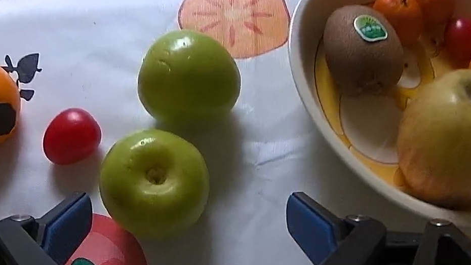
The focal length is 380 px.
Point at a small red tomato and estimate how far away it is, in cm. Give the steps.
Pixel: (70, 135)
Opposite edges: (59, 113), (82, 160)
Apparent span = √((82 − 59)² + (160 − 113)²) = 52 px
True span ≈ 3.0 cm
Distance = focal length × true span ÷ apparent span = 380 × 3.0 ÷ 52 = 21.9 cm
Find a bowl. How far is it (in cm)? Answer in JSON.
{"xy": [303, 81], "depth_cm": 19.2}
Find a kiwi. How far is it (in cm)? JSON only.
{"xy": [361, 49], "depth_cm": 19.3}
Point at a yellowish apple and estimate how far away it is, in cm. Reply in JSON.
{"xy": [458, 138], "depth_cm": 13.9}
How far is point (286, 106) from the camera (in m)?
0.225
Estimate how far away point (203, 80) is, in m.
0.193
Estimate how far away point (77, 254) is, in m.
0.188
